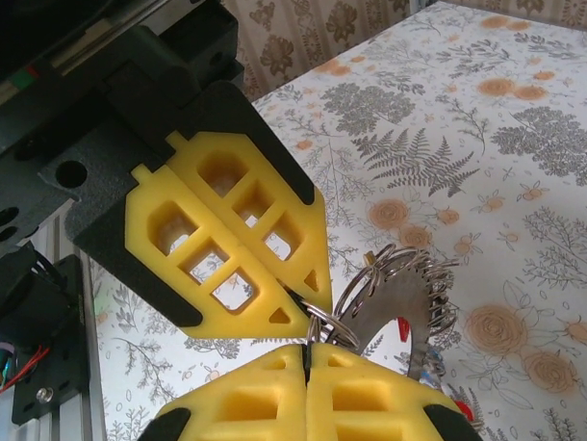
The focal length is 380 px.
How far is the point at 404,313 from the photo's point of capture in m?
0.16

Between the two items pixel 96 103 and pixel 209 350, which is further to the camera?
pixel 209 350

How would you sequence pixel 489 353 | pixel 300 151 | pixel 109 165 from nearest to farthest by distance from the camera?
pixel 109 165
pixel 489 353
pixel 300 151

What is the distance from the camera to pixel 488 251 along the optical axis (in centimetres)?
31.9

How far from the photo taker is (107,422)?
1.060ft

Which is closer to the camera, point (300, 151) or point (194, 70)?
point (194, 70)

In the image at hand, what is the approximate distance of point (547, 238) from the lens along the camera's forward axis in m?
0.31

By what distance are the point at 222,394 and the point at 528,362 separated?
0.26 m

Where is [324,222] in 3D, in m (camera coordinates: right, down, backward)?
(0.009, 0.001, -0.105)

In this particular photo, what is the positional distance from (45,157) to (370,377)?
0.277ft

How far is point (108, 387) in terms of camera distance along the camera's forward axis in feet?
1.14

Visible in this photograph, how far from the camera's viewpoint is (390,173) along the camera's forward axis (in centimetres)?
41.8

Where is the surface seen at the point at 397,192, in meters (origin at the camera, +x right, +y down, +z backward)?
(0.111, -0.030, -0.397)

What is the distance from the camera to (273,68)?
0.70 metres

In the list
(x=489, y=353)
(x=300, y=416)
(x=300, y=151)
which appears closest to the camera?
(x=300, y=416)

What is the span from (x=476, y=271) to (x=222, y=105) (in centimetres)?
28.6

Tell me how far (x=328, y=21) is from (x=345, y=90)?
215 millimetres

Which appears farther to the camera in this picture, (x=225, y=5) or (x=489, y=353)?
(x=225, y=5)

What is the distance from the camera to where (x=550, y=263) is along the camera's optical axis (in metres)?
0.29

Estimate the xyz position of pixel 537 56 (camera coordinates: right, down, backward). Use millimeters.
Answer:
(318, -214, -478)

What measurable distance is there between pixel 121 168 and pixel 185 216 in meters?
0.02

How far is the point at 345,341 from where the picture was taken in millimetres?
112

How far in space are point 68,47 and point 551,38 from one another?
1.989 ft
